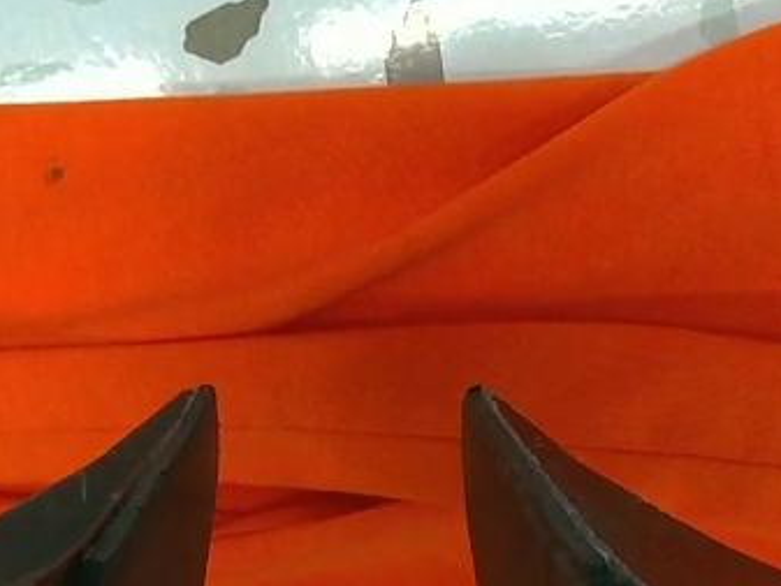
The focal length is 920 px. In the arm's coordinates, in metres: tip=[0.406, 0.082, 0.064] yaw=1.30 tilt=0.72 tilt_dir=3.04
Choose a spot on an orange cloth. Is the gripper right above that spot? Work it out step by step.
Orange cloth: pixel (726, 267)
Going straight down, the gripper lands at: (369, 354)
Offset right in the image ≈ 0.069 m
Offset up in the image ≈ 0.020 m
Image right, in the arm's axes = (cos(yaw), sin(yaw)) = (cos(1.30), sin(1.30)) = (0.267, 0.964)
Image up, in the arm's axes = (-sin(yaw), cos(yaw)) = (-0.964, 0.267)
Move = offset right · image right + offset up · image up = 0.069 · (0.267, 0.964) + 0.020 · (-0.964, 0.267) = (-0.001, 0.072) m
Goal = tip + move = (0.406, 0.082) + (-0.001, 0.072) = (0.405, 0.154) m
Length of the move = √((-0.001)² + 0.072²) = 0.072 m
Lined up (within 0.02 m)? 0.072 ≥ 0.02, so no
